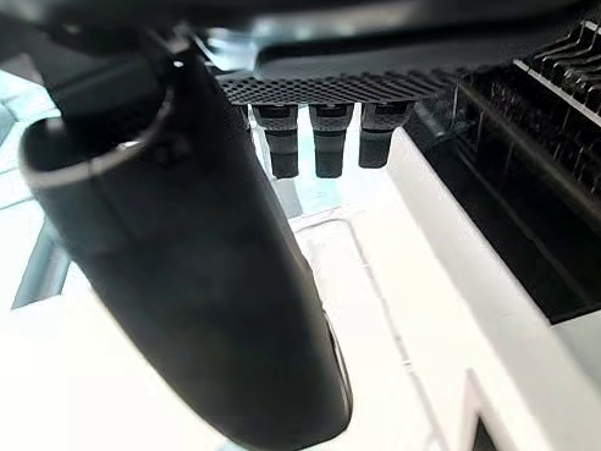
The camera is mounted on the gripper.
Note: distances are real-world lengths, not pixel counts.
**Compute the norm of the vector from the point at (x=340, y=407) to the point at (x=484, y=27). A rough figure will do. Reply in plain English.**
Best guess: 78 mm.

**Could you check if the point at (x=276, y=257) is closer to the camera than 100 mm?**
yes

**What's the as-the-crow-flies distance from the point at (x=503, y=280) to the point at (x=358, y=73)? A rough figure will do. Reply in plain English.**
About 237 mm, straight-line.

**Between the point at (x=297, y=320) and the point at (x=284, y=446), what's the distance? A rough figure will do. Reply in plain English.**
32 mm or so.

